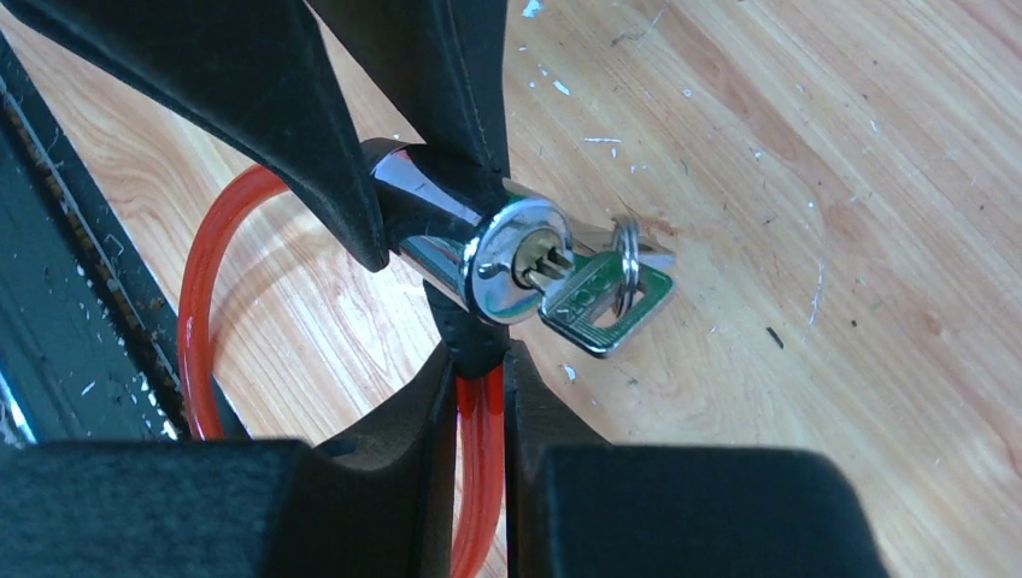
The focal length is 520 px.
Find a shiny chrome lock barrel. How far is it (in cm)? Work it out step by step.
Location: (494, 252)
Edges: (473, 313), (529, 189)
Apparent span = sqrt((529 - 473)^2 + (313 - 189)^2) = 136 px
Physical span: about 2.3 cm
Depth = focal length * physical span / apparent span = 520 * 2.3 / 136 = 8.8 cm
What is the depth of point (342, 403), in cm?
23.4
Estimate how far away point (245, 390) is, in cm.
24.2
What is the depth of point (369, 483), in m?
0.044
